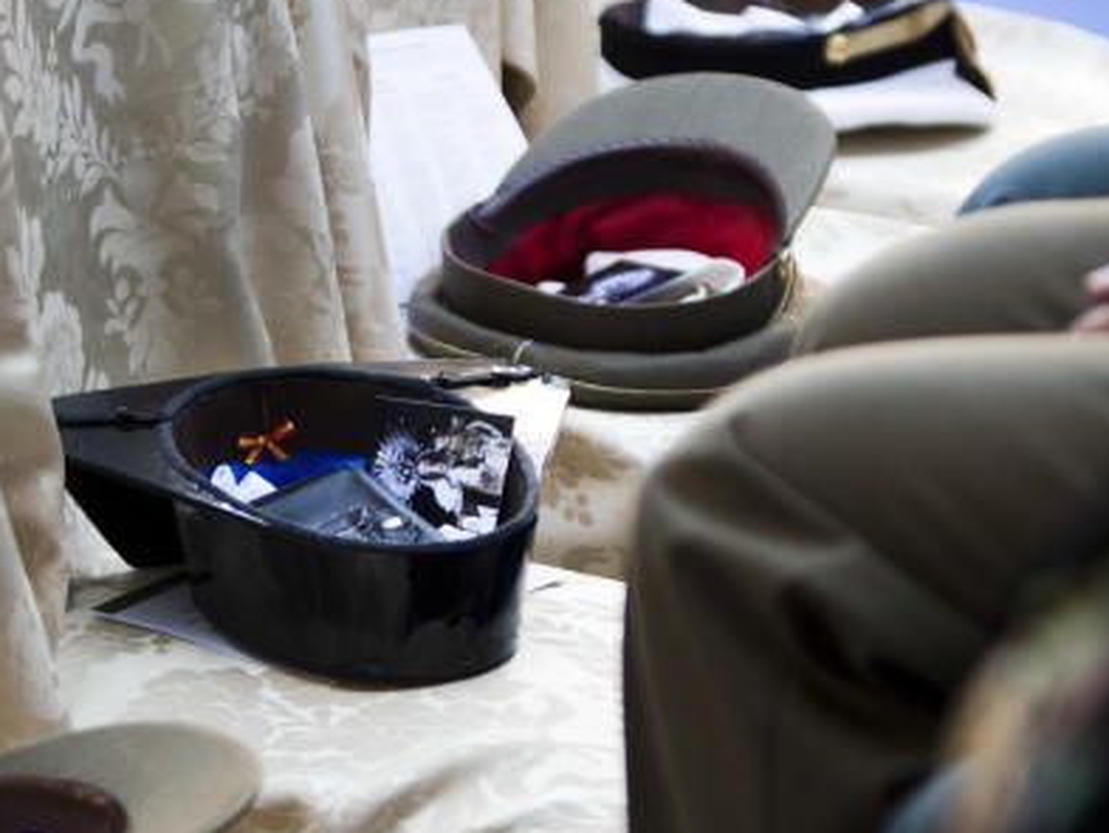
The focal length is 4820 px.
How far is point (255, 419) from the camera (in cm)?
258.7
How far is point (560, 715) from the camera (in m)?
2.426
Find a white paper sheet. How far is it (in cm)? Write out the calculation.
Pixel: (433, 139)
Endpoints: (407, 297), (441, 26)
Size in the image = √((441 − 407)² + (297 − 26)²) = 273 px
Actual size ≈ 17.9 cm
Distance = focal length × actual size / size in the image = 4820 × 17.9 / 273 = 316.0 cm
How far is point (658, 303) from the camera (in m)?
2.854
